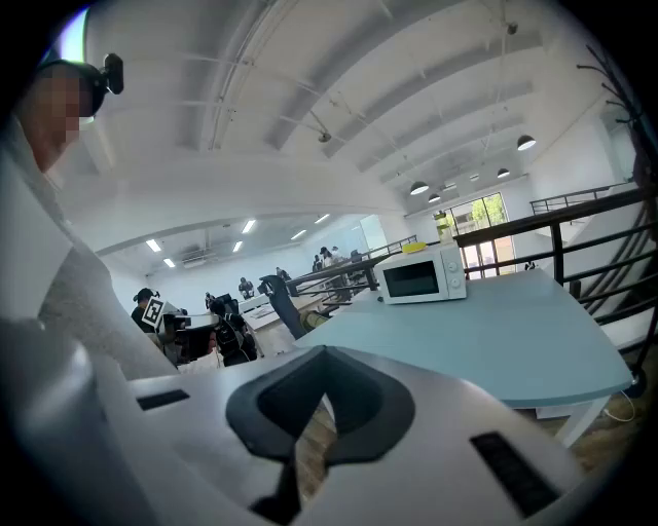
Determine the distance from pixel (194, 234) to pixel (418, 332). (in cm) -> I'd say 633.4 cm.
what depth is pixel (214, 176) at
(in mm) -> Around 1844 mm.
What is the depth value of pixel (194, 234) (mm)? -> Approximately 4277 mm.
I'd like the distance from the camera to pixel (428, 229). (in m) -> Around 6.585 m.
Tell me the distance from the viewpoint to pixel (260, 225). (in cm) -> Its depth is about 613.3 cm.
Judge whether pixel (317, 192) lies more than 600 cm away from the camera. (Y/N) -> N
